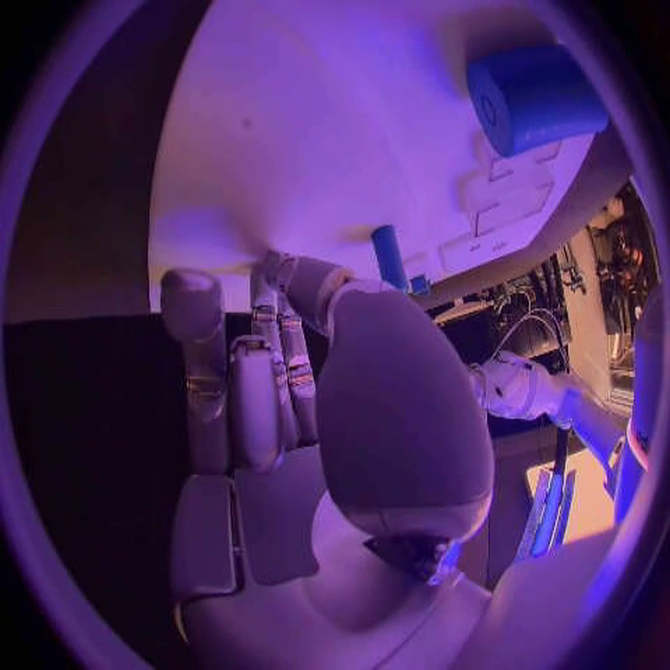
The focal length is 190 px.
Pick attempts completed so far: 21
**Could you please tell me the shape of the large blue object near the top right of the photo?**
A cylinder

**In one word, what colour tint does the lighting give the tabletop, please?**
Purple

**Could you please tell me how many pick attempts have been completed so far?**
So far, 21 pick attempts have been completed.

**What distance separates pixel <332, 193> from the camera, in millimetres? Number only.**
93

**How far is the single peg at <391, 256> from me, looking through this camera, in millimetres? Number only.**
109

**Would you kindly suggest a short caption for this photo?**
Robot hand at a tabletop

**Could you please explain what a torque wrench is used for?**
A torque wrench is used to tighten a nut or bolt to a specific torque.

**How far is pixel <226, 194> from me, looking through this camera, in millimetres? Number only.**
72

